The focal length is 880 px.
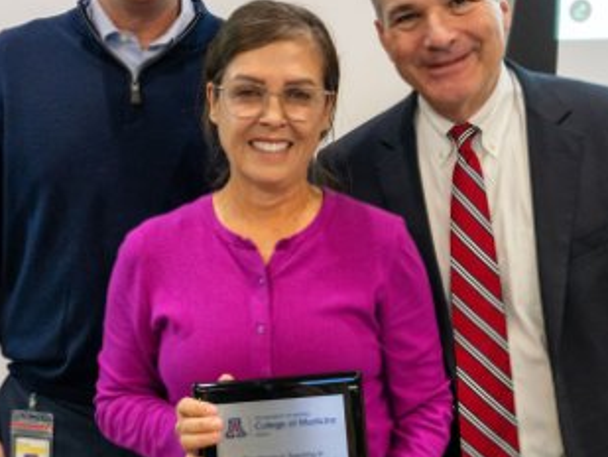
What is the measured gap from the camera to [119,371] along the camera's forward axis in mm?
1258

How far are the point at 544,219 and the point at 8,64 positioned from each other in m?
0.91

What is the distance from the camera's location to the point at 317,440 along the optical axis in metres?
1.11

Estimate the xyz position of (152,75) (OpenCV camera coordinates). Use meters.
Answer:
(-0.25, -0.25, 1.47)

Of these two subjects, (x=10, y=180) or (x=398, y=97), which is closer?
(x=10, y=180)

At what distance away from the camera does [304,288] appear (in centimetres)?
118

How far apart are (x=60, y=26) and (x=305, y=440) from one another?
2.75 feet

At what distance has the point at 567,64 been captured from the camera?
7.22 feet

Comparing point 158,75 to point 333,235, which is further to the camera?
point 158,75

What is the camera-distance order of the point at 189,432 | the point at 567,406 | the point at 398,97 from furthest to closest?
the point at 398,97 → the point at 567,406 → the point at 189,432

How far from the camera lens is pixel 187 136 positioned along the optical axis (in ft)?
4.84

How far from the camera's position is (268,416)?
3.61 ft

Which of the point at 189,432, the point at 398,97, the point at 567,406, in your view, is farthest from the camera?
the point at 398,97

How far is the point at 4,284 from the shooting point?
5.14ft

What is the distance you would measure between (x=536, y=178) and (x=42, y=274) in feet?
2.68

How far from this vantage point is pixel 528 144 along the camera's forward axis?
1370 mm

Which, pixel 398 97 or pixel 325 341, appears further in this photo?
pixel 398 97

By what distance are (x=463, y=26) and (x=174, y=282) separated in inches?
22.2

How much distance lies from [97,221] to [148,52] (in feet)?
0.96

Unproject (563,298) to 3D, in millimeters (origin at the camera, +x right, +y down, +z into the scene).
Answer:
(390, 104, 1321)

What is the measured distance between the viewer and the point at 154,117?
1462mm

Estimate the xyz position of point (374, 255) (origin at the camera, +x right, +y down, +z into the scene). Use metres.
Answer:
(0.10, 0.04, 1.22)

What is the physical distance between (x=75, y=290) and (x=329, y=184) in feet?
1.47
